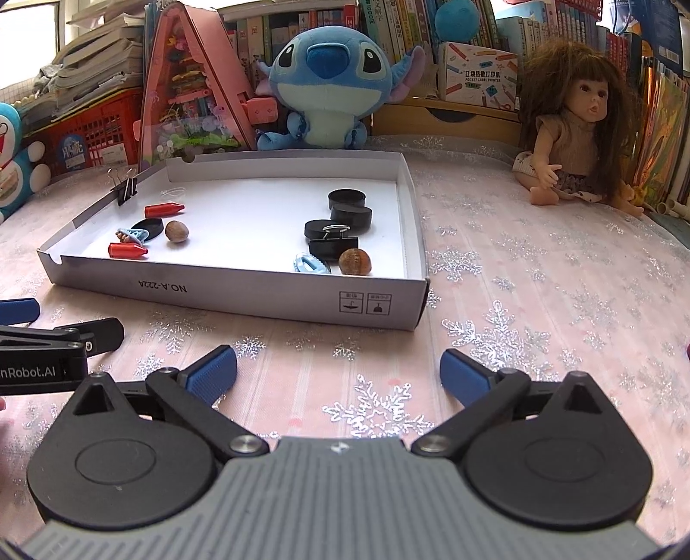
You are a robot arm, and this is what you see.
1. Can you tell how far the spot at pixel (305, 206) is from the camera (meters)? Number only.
0.288
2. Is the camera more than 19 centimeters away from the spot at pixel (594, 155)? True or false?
true
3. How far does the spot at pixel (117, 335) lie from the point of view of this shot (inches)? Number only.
5.8
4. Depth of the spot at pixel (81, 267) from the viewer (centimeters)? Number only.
17.3
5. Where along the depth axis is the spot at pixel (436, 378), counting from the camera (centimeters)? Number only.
14.7
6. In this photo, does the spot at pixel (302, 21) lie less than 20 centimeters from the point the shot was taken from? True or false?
false
